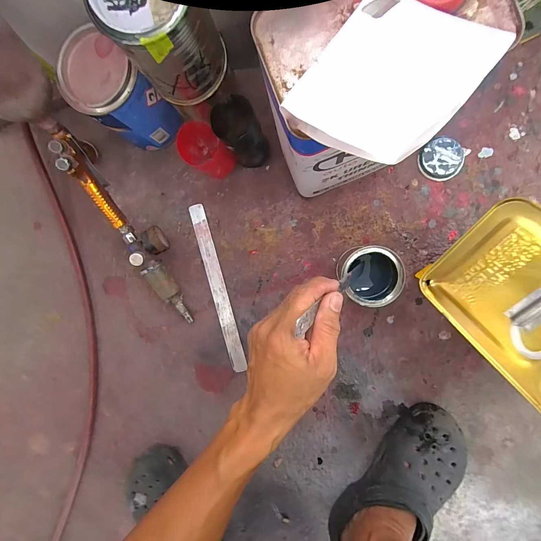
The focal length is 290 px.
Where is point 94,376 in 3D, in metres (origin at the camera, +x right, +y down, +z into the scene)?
(-0.315, 0.190, 0.524)

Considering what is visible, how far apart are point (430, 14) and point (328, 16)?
0.068 metres

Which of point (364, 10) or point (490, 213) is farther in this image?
point (490, 213)

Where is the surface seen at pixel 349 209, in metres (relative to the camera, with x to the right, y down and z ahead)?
(0.122, -0.095, 0.453)

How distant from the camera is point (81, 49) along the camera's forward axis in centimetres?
36.0

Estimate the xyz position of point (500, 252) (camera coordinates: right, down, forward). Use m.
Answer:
(0.179, -0.014, 0.228)

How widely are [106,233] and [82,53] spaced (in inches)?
10.09

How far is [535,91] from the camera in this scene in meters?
0.414

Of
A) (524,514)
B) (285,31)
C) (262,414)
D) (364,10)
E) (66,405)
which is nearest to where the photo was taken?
(364,10)

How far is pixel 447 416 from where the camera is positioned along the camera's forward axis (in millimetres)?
417

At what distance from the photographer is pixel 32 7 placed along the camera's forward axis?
364 mm

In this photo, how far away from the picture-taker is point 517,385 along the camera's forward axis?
0.702ft

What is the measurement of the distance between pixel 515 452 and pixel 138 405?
60.6 centimetres

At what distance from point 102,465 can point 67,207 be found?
1.557ft

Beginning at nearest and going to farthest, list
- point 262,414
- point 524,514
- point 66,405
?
1. point 262,414
2. point 524,514
3. point 66,405

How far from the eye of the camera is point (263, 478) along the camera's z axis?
1.640 feet

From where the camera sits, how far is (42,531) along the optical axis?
568mm

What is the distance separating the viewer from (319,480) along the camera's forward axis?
0.482m

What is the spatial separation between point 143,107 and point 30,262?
367 millimetres

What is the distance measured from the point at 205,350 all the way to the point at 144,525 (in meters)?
0.263

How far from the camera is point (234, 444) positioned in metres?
0.251

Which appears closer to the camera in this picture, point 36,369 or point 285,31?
point 285,31
